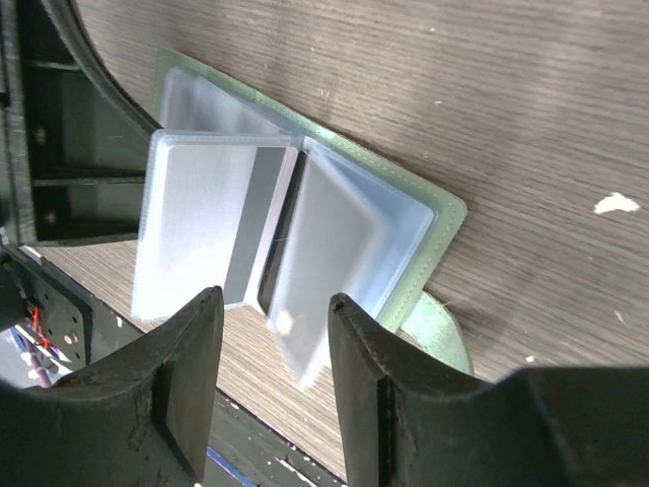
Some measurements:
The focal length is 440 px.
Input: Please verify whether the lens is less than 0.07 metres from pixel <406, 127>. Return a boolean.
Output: False
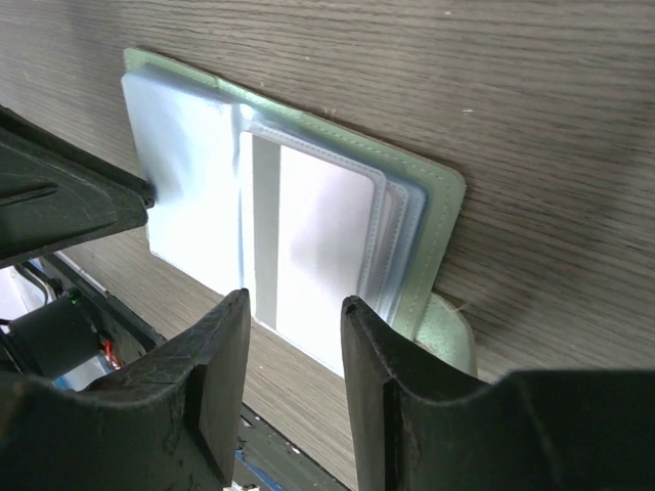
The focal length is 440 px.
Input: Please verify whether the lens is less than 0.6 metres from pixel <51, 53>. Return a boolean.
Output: True
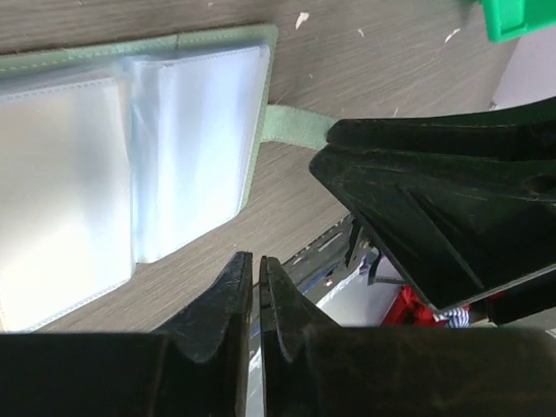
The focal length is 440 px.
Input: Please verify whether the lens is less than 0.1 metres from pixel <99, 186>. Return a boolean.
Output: False
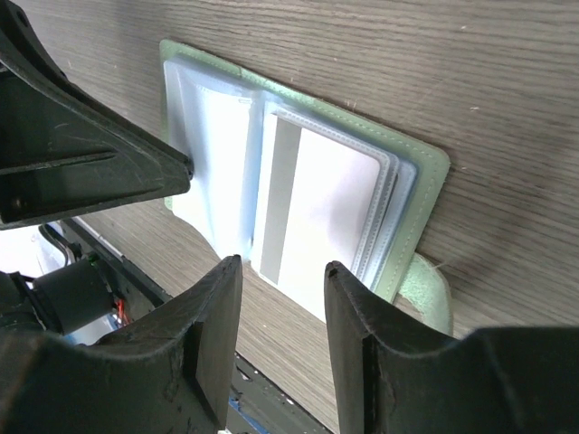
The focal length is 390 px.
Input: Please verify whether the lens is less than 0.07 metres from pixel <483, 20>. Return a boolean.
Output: False
